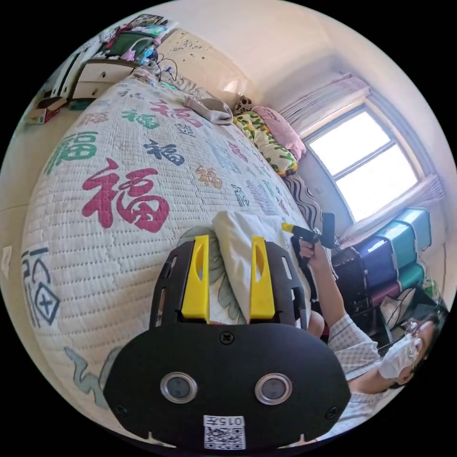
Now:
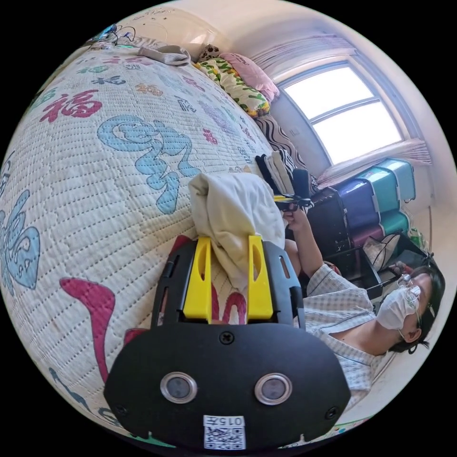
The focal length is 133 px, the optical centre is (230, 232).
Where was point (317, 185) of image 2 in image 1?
[339, 245]
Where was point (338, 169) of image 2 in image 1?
[359, 227]
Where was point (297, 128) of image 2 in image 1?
[321, 186]
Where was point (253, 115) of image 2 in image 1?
[283, 175]
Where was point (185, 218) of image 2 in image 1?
hidden
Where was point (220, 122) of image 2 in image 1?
[265, 208]
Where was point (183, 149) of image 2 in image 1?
hidden
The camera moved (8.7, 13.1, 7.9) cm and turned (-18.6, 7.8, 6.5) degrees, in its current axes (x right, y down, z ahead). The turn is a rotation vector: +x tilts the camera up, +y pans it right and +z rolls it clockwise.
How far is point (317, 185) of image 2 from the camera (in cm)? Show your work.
Match in image 1: (339, 245)
Lens distortion: too large to triangulate
Depth by eye ≈ 136.2 cm
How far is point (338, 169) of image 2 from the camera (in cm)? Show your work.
Match in image 1: (359, 227)
Lens distortion: too large to triangulate
Depth by eye ≈ 123.5 cm
